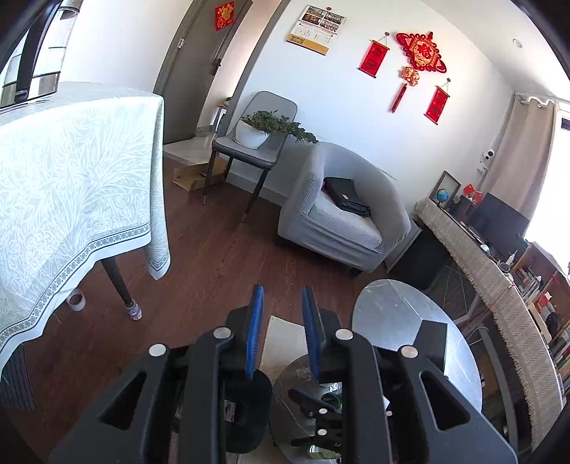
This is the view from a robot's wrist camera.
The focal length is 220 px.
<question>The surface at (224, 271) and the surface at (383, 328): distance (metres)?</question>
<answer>approx 0.812 metres</answer>
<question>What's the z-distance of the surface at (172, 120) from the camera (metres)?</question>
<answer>The camera is 1.895 metres from the surface at (172, 120).</answer>
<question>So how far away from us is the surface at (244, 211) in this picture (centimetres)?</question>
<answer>It's roughly 153.7 centimetres from the lens.</answer>
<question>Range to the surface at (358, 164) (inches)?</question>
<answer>Looks like 58.6 inches.</answer>
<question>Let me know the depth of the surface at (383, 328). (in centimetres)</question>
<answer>I'd say 36.6 centimetres.</answer>
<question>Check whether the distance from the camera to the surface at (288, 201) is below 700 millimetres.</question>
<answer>no</answer>
